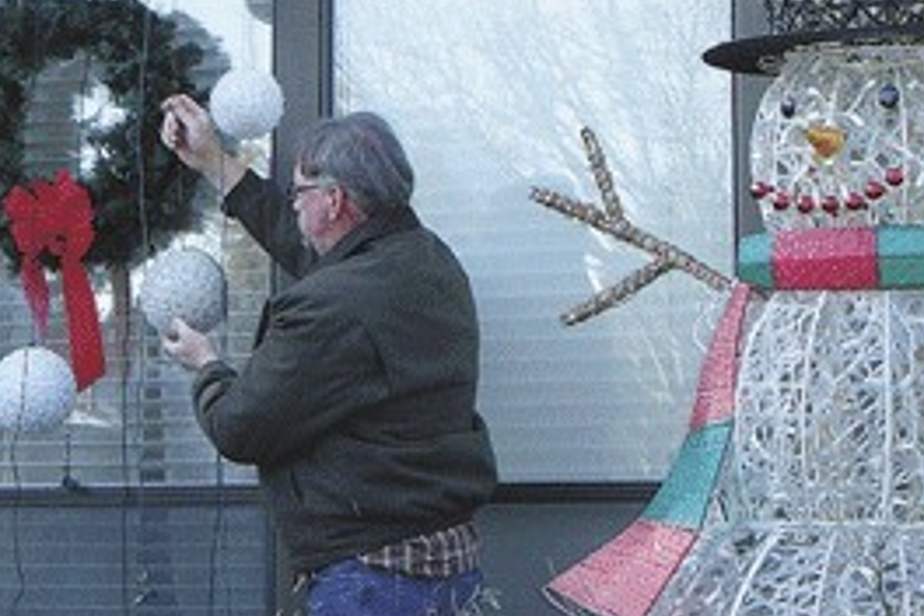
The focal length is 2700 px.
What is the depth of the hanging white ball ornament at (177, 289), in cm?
591.8
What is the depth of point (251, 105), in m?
5.789
